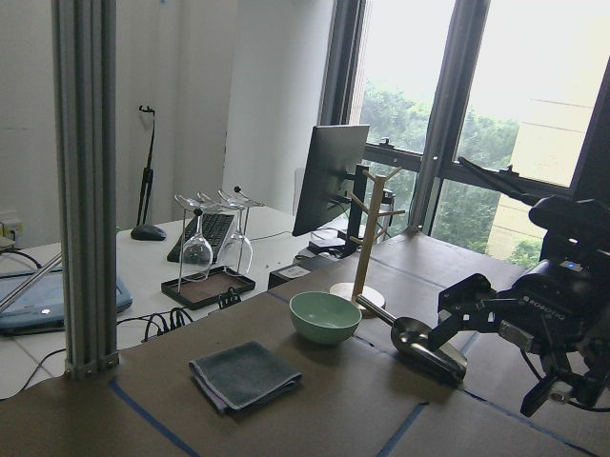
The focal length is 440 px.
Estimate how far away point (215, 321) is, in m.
0.81
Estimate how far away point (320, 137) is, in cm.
116.4
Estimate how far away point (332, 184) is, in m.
1.33
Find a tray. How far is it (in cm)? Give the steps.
Position in the image: (195, 295)
Opposite edges: (171, 298), (246, 277)
Size in the image = sqrt((246 - 171)^2 + (298 - 277)^2) = 78 px
True size: about 20.3 cm
Depth = focal length * true size / size in the image = 440 * 20.3 / 78 = 114.5 cm
